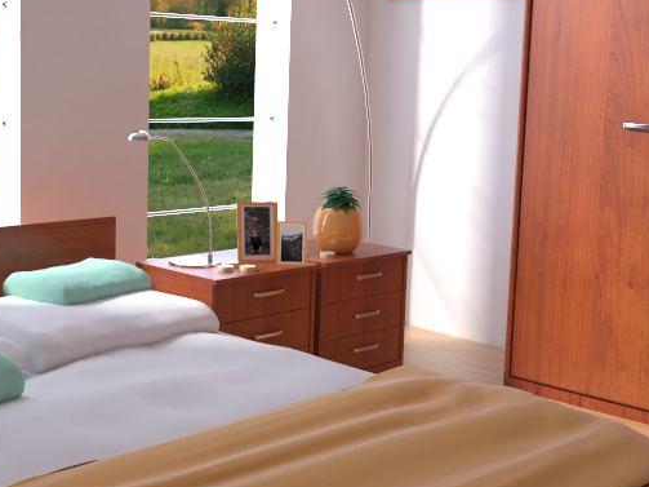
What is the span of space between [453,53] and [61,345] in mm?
2244

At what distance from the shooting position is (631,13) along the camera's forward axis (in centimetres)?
343

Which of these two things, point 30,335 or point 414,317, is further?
point 414,317

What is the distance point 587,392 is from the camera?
365 cm

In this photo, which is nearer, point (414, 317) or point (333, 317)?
point (333, 317)

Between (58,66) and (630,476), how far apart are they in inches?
90.2

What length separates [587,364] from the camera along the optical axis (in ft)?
12.0

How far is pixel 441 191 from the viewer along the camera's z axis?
179 inches

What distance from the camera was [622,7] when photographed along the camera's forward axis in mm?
3443

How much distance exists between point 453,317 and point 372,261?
83 centimetres

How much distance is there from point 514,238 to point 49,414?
1880mm

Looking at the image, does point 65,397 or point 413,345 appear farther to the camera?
point 413,345

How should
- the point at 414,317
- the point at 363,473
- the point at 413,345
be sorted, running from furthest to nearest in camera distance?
the point at 414,317
the point at 413,345
the point at 363,473

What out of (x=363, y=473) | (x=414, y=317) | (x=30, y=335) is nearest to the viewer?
(x=363, y=473)

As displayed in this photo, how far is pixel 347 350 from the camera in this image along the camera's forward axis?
3.82m

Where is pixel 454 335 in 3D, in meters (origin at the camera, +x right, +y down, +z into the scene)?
(0.52, 0.36, 4.57)

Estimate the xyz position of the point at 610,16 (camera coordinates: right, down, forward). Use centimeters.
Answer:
(87, -69, 347)

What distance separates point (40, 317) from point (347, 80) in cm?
213

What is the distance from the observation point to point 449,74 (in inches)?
176

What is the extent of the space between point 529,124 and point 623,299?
2.08 feet

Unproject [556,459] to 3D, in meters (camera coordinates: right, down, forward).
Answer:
(0.44, 0.41, 2.18)

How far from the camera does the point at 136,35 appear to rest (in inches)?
152

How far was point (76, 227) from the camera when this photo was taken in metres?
3.49
